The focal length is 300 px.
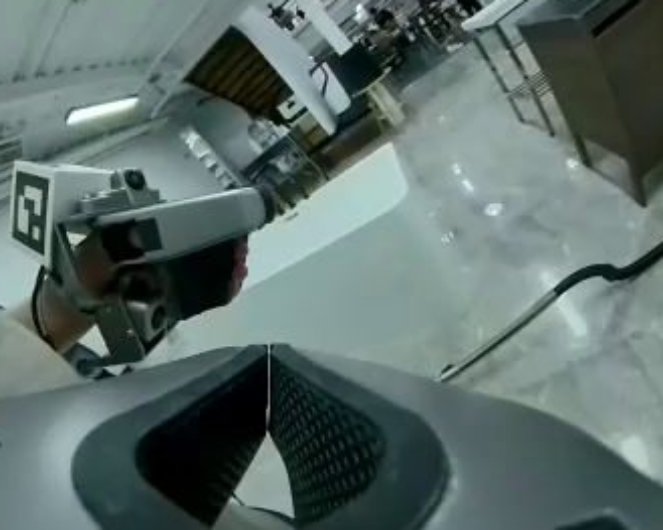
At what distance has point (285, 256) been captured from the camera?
4.334 feet

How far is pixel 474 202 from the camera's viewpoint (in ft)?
5.62

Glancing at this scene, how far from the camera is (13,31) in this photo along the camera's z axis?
38.14 inches

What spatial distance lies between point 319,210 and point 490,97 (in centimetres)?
224.1

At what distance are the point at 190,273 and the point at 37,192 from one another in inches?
4.61

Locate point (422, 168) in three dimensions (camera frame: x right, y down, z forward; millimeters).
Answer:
(773, -775, 2457)

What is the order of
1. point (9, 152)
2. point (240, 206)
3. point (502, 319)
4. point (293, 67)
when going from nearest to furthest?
point (240, 206), point (502, 319), point (9, 152), point (293, 67)

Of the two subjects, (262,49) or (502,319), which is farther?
(262,49)

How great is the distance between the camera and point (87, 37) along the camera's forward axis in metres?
1.66

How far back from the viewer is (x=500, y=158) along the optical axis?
5.954 feet

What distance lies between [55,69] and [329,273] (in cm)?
301.8

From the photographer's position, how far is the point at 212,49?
12.030 feet

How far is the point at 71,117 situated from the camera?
2005mm

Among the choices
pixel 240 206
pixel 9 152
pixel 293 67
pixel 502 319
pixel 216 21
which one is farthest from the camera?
pixel 293 67

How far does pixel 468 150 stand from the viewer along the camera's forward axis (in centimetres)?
216.0

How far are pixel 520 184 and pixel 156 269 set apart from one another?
71.53 inches

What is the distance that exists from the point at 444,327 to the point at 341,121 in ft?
12.67

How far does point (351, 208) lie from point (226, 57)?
4.33m

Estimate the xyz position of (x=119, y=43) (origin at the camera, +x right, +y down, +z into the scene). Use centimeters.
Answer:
(-213.4, -224.3, 210.7)

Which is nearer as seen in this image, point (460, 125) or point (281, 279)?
point (281, 279)

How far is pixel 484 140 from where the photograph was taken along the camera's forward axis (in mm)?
2092

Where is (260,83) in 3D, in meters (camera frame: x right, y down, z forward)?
(-1.137, -3.108, 4.530)

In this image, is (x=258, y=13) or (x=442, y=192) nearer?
(x=442, y=192)
